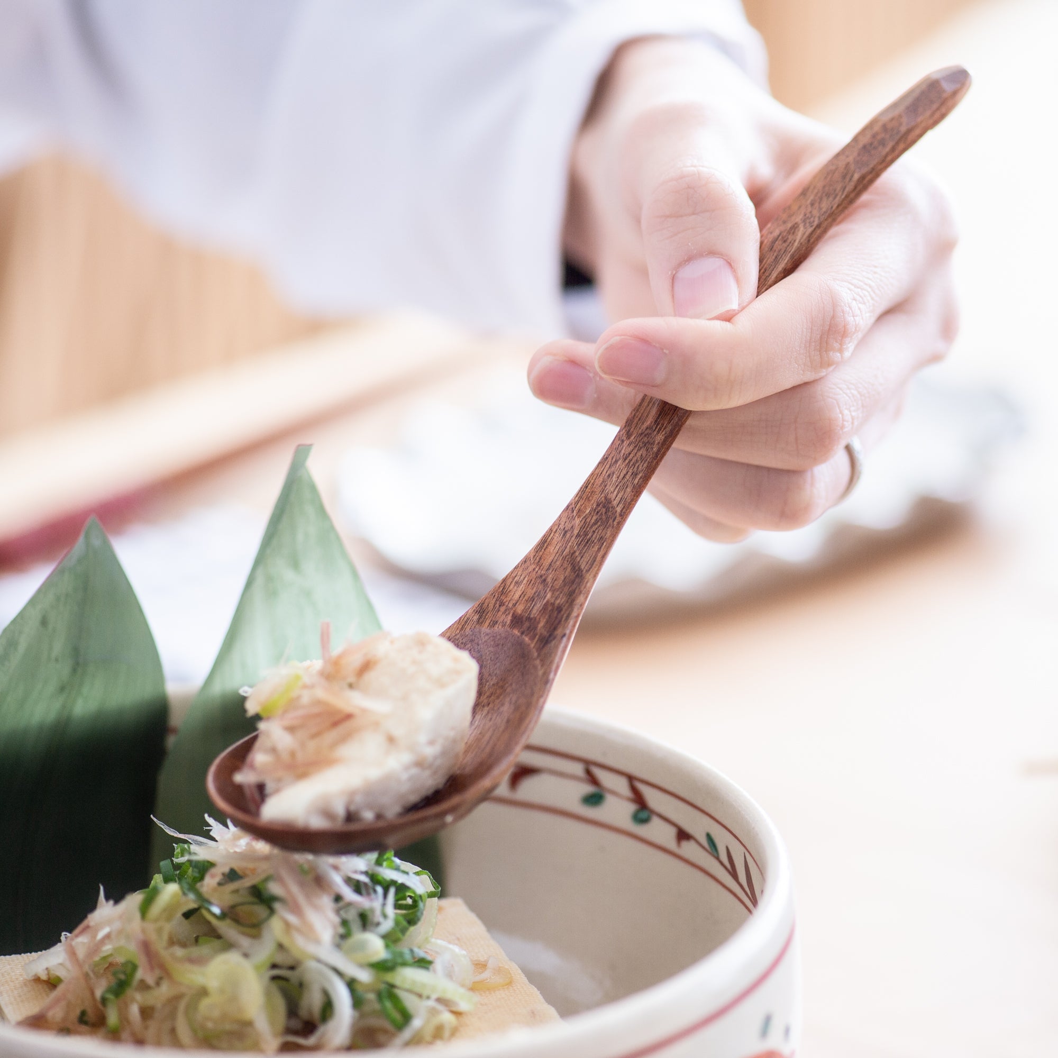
Find the real distance, not the image one, between the wooden spoon at (587, 532) and the food garnish pile at (264, 955). [centimeters]
8.5 cm
Say which is more distant from the camera: the food garnish pile or the silver ring on finger.
The silver ring on finger
The blurred white plate: how long, in centimeters?
20.4 cm
Which is at less depth: the blurred white plate or the wooden spoon?
The wooden spoon
